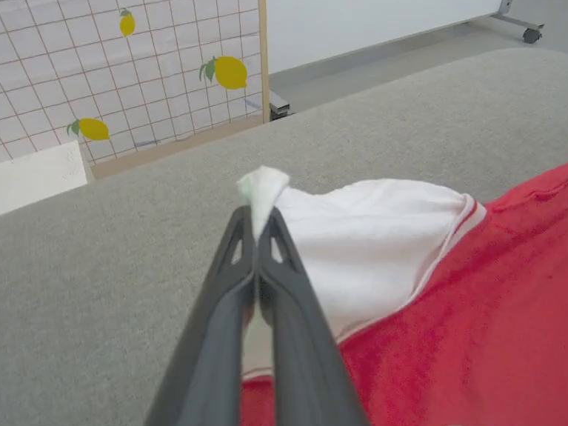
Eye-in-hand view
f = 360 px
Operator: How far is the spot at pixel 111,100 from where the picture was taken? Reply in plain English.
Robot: The spot at pixel 111,100 has a depth from the camera of 72.1 cm.
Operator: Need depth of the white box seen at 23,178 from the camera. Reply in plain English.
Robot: In camera coordinates, the white box seen at 23,178 has a depth of 65.4 cm.
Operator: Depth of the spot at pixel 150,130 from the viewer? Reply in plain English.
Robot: The distance from the camera to the spot at pixel 150,130 comes out to 81.6 cm.
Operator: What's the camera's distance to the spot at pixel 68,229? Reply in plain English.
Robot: The spot at pixel 68,229 lies at roughly 27.6 cm from the camera.
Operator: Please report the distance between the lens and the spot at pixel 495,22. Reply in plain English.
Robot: Relative to the camera, the spot at pixel 495,22 sits at a depth of 153.5 cm.
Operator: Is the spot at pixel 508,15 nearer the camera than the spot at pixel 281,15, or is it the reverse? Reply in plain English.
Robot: Of the spot at pixel 508,15 and the spot at pixel 281,15, nearest the camera position is the spot at pixel 281,15.
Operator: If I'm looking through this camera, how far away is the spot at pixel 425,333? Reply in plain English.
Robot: The distance from the camera to the spot at pixel 425,333 comes out to 22.2 cm.
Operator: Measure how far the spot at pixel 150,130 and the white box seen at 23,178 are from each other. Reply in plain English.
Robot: In the real scene, the spot at pixel 150,130 and the white box seen at 23,178 are separated by 28.8 cm, point to point.
